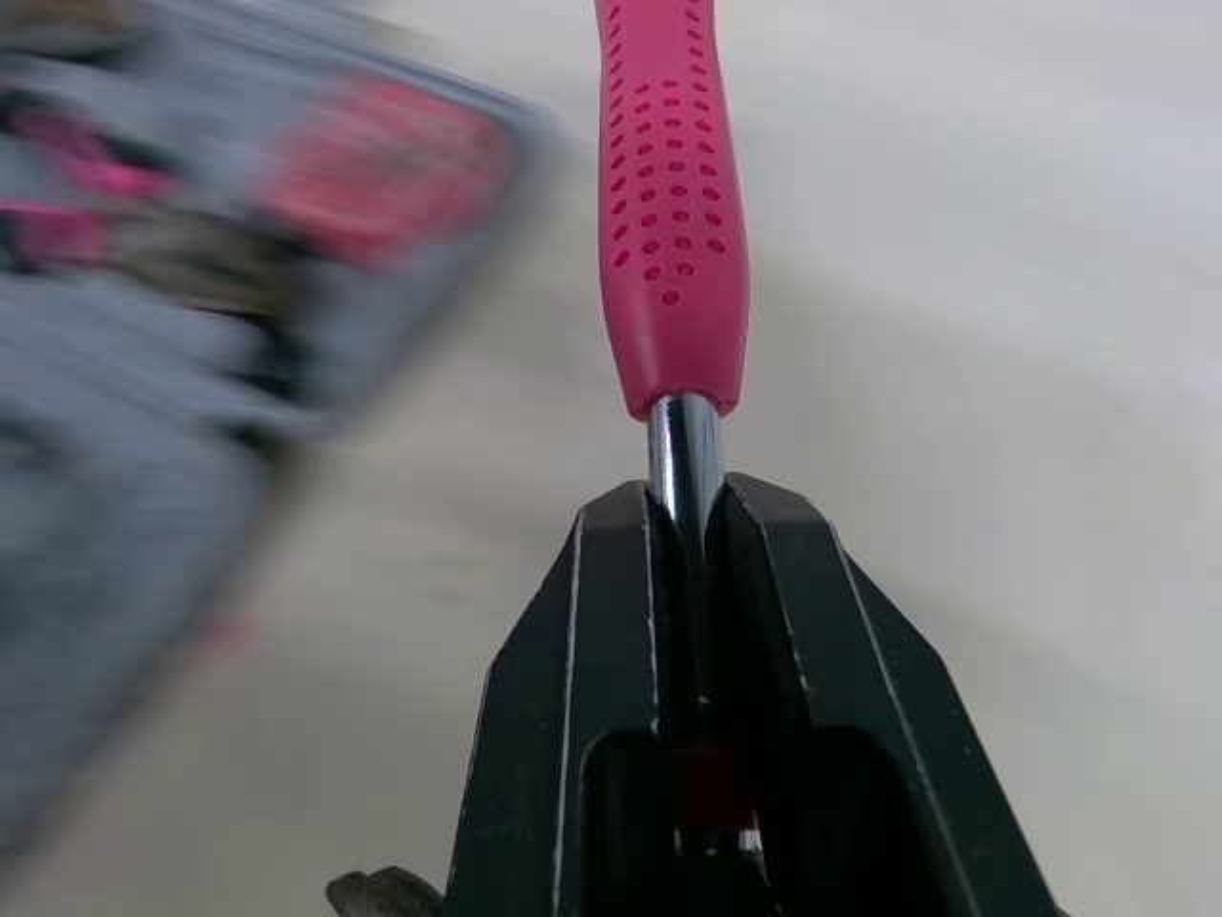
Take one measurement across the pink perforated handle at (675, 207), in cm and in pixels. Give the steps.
Actual size ≈ 2.1 cm
Edges: (599, 209), (738, 207)
Size in pixels = √((738 − 599)² + (209 − 207)²) = 139 px
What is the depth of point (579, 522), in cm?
8.0
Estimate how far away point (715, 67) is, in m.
0.124
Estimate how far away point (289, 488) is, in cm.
16.4
